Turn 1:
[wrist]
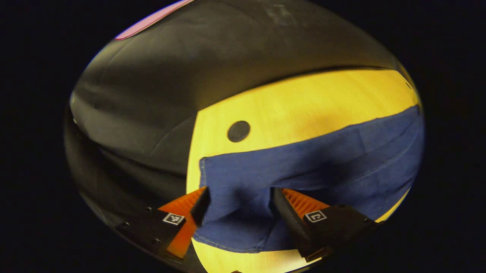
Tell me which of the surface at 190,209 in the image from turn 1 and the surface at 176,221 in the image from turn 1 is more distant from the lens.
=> surface at 190,209 in the image from turn 1
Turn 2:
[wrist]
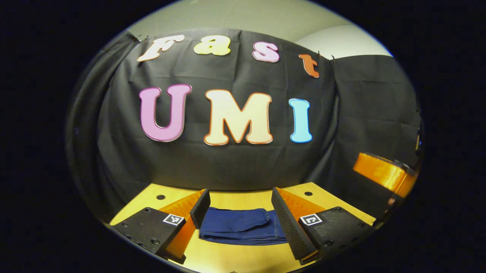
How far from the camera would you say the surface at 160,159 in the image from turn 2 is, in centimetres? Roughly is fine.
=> 53
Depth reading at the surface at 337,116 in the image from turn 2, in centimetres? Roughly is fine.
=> 68
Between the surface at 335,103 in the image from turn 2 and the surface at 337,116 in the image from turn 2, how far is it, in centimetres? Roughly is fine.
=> 12
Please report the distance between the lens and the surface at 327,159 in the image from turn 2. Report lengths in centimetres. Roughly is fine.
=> 69
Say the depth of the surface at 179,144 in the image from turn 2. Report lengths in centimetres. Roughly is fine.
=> 53
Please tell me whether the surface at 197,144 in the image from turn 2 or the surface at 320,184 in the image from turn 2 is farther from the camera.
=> surface at 320,184 in the image from turn 2
